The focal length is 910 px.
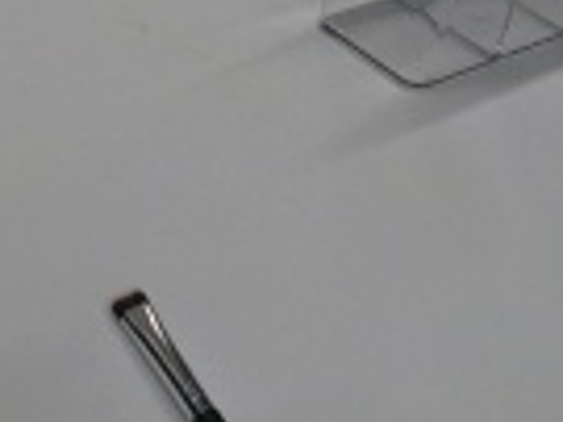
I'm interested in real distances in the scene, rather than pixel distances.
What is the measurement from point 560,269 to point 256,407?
0.109 meters

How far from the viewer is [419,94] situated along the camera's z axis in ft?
1.134

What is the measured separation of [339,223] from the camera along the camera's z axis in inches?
11.17

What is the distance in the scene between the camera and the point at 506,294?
26.9 cm

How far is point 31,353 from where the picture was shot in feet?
0.749

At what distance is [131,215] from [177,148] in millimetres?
38

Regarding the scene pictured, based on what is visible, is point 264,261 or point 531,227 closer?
point 264,261

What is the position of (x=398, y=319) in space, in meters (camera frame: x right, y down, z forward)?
(0.032, 0.031, 0.255)

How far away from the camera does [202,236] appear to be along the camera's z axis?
27.1 centimetres

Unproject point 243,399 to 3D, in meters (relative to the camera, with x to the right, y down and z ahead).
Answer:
(-0.010, 0.048, 0.227)

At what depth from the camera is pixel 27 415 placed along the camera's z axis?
0.212 metres

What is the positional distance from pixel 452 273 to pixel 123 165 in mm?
109

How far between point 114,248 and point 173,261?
0.018 m

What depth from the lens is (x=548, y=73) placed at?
36.8 centimetres

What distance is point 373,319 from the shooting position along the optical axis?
0.254m

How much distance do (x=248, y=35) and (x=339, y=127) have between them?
0.065 m

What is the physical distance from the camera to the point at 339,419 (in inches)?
8.88

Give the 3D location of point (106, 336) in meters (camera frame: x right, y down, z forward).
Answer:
(-0.047, 0.033, 0.236)

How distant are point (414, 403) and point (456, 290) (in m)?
0.046
